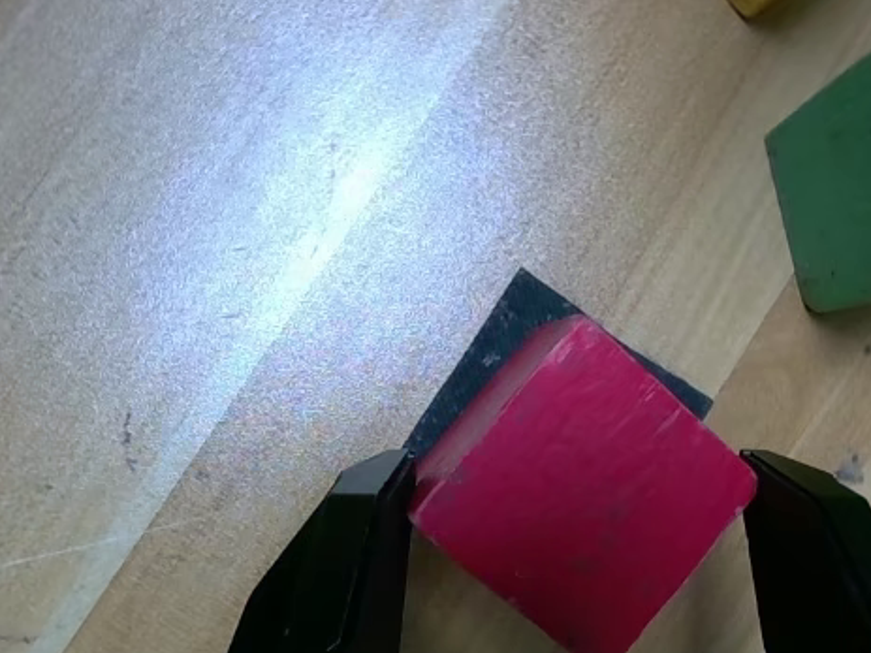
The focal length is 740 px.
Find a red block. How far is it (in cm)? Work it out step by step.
Location: (574, 488)
Edge pixels: (495, 591), (664, 388)
Size in the image = sqrt((664 - 495)^2 + (591 - 388)^2) = 264 px
True size ≈ 3.9 cm
Depth = focal length * true size / size in the image = 740 * 3.9 / 264 = 10.9 cm
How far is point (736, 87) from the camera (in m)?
0.151
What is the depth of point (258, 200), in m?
0.138
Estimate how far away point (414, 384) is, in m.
0.144
